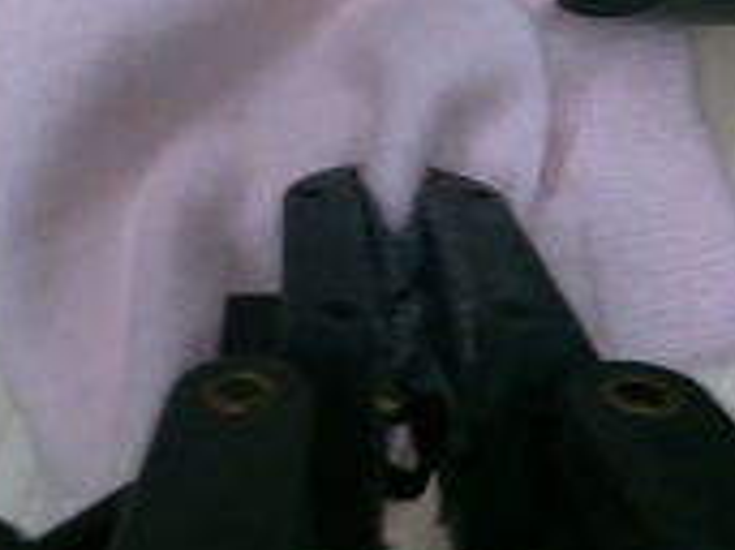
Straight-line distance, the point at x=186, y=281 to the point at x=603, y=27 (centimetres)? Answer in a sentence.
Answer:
The point at x=186, y=281 and the point at x=603, y=27 sit about 5.8 centimetres from each other.
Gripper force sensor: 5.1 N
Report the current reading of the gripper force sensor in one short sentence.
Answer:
The gripper force sensor reads 5.1 N.
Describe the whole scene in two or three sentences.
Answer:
A black two-fingered gripper reaches in from the bottom of the view, with a fold of pale pink fabric between its fingertips. The fabric is wrinkled and fills most of the view, lying on a pale surface. Part of another dark object shows at the top right.
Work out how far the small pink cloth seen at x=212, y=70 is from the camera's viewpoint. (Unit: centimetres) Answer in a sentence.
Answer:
The z-distance from the camera to the small pink cloth seen at x=212, y=70 is 9.6 centimetres.
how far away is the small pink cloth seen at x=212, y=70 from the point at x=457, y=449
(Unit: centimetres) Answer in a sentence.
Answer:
The segment joining the point at x=457, y=449 and the small pink cloth seen at x=212, y=70 has a length of 4.7 centimetres.
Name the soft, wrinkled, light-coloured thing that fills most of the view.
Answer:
A pale pink cloth.
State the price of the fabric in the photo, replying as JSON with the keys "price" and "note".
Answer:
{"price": null, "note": "The price can't be told from the photo."}
